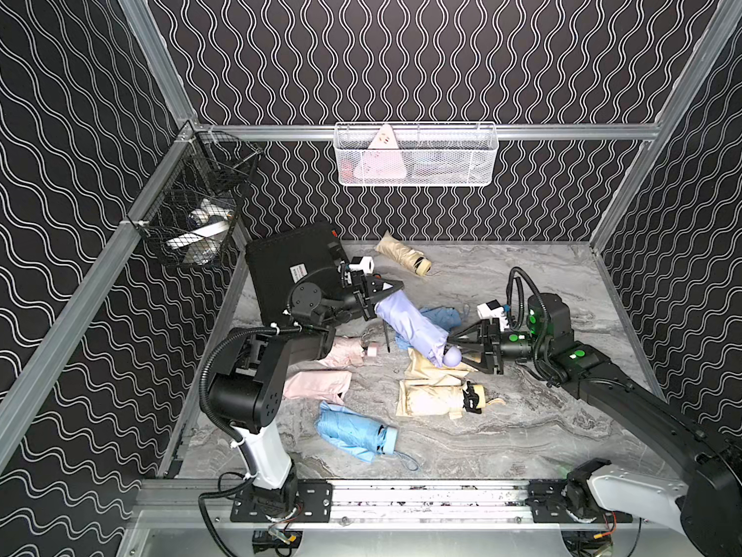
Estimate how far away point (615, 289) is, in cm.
117.1
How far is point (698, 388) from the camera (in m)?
0.825
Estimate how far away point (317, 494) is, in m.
0.763
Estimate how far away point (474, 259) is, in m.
1.194
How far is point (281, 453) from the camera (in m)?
0.639
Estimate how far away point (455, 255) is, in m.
1.196
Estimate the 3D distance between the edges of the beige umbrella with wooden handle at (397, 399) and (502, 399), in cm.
25.1
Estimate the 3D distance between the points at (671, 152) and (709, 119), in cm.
12.7
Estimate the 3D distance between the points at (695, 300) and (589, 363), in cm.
46.1
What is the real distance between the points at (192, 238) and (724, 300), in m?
1.083
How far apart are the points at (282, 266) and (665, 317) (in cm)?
103.1
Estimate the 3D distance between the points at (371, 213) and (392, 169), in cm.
30.7
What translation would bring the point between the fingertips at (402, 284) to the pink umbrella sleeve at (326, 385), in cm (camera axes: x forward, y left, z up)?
8.5, 18.0, -24.0
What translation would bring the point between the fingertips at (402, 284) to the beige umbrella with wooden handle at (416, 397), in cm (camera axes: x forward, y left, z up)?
6.9, -3.3, -26.3
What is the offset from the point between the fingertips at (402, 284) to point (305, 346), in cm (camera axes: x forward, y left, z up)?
-12.6, 17.3, -11.1
